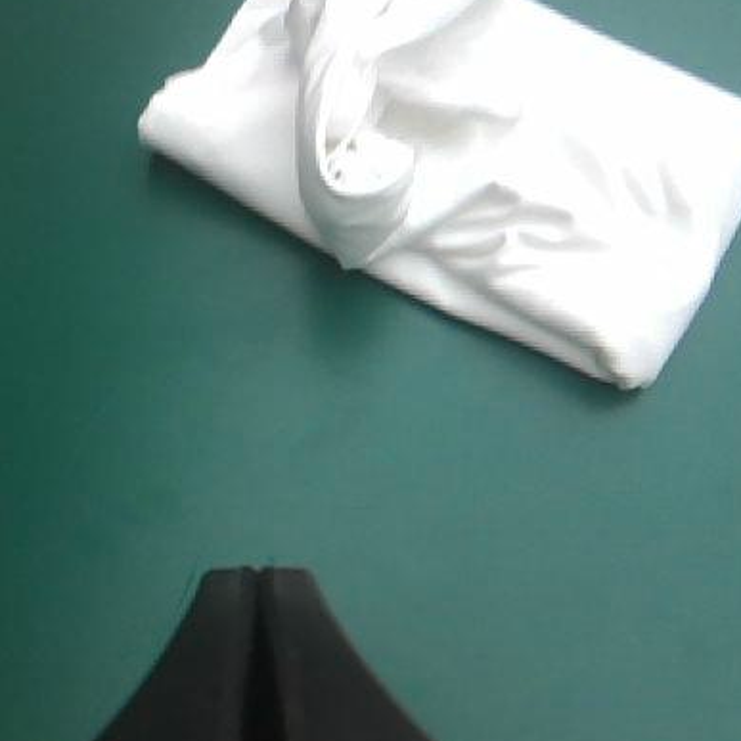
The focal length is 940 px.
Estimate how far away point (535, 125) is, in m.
0.44
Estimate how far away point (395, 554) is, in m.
0.41
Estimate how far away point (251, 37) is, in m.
0.49
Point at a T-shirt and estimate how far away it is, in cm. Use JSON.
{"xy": [531, 221], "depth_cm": 43.1}
